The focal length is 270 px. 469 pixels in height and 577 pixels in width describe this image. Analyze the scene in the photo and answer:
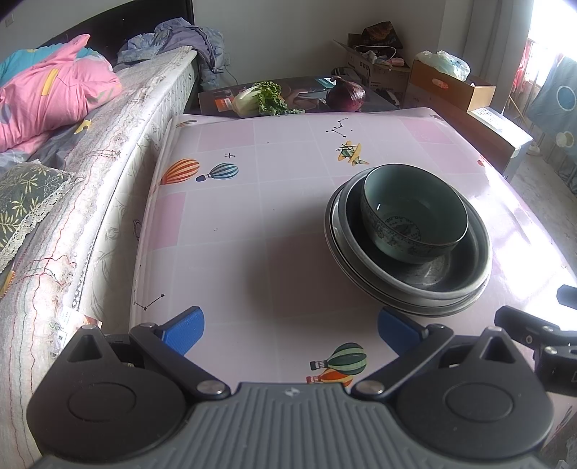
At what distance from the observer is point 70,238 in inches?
9.48

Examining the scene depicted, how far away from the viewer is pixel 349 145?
1.411ft

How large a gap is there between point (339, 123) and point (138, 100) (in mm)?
474

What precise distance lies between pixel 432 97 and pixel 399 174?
94.1 centimetres

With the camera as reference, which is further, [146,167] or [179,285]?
[146,167]

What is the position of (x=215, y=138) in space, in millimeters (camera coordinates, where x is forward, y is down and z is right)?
(447, -191, -135)

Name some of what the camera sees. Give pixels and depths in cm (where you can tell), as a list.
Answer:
- bed [119,119]: 44.0 cm
- pink quilt [54,90]

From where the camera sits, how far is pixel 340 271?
27.5 cm

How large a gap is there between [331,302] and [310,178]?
0.617 feet

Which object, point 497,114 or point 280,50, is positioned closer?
point 497,114

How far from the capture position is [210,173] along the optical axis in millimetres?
381

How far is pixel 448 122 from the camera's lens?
887 mm

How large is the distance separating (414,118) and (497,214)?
30.2cm

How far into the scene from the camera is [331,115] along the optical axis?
0.50m

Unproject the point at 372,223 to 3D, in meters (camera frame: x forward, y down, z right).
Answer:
(0.231, -0.019, 0.073)

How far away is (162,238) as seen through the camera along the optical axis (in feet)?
1.00

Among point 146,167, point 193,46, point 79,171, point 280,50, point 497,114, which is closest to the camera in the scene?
point 79,171

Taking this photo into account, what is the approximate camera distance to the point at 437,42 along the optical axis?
1003mm
